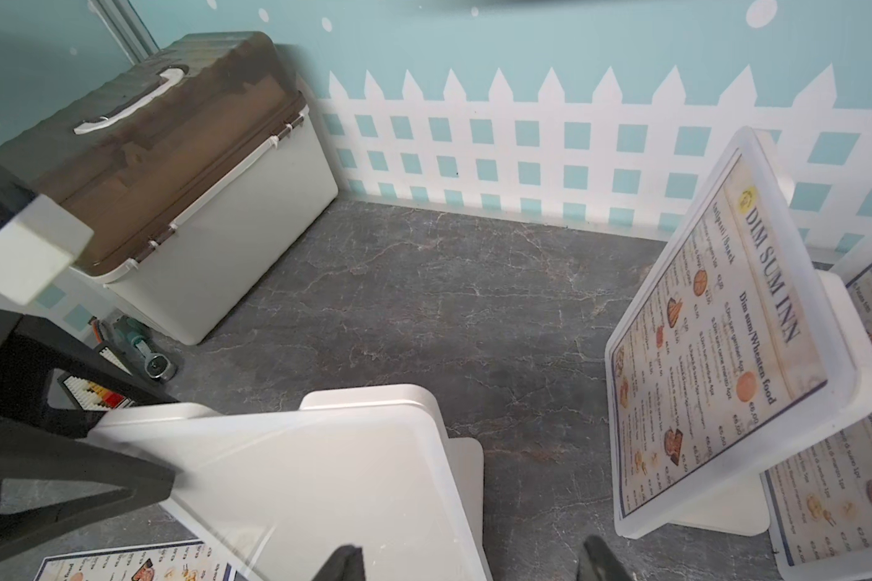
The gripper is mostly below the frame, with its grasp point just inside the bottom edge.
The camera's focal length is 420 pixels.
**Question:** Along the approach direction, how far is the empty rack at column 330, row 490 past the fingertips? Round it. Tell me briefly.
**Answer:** Estimated 9 cm.

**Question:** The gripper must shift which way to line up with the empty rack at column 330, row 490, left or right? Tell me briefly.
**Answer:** I'm going with left.

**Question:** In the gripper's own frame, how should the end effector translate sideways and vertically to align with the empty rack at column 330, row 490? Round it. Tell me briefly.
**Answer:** The gripper should go 7 cm left and 7 cm down.

